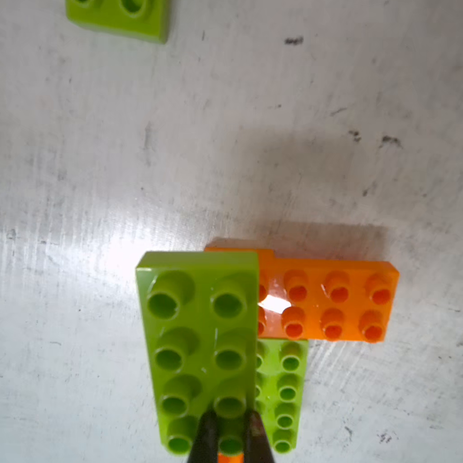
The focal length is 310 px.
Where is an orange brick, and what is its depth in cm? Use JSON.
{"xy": [325, 304], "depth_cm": 12.9}
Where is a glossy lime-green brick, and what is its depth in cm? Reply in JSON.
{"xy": [198, 342], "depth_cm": 8.8}
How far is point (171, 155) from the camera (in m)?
0.13
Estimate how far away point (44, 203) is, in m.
0.14
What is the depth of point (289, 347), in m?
0.14
